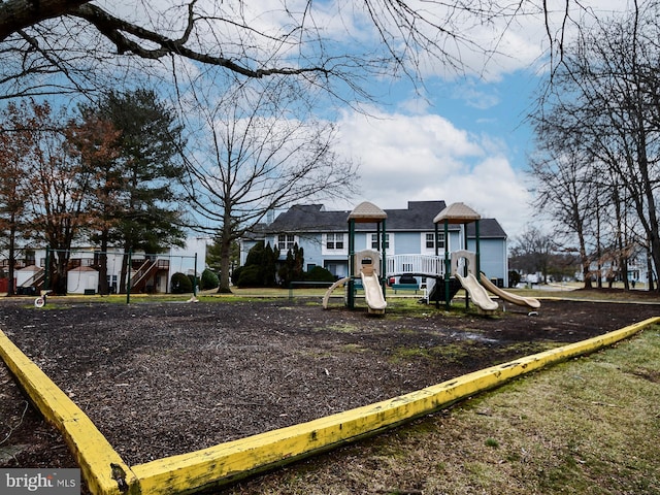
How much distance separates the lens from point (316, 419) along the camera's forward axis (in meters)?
2.44

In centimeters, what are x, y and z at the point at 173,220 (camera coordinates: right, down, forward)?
(-759, -133, 1938)

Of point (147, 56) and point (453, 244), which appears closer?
point (147, 56)

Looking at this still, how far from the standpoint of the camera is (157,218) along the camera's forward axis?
64.3 ft

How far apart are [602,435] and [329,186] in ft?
54.9

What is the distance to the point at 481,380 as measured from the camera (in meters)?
3.21

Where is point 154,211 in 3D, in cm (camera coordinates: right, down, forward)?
(-885, -179, 2008)

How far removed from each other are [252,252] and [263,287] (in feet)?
9.06

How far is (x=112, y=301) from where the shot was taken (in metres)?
12.8

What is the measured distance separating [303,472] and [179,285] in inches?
977

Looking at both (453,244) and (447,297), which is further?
(453,244)

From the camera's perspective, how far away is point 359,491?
1731 millimetres

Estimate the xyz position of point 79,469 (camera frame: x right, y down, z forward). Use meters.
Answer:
(-1.13, 1.00, 1.79)

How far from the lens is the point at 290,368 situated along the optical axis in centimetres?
378

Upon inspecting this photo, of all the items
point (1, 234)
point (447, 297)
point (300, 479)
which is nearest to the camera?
point (300, 479)

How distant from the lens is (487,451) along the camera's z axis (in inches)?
84.4

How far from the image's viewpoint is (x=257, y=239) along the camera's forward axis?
104 ft

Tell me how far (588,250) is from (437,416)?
80.2ft

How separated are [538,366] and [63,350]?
5.08 metres

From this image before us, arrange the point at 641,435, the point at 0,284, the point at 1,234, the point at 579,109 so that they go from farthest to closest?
the point at 0,284, the point at 1,234, the point at 579,109, the point at 641,435

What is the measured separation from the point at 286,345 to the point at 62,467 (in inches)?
126

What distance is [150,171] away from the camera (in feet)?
69.9

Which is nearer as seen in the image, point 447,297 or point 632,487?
point 632,487
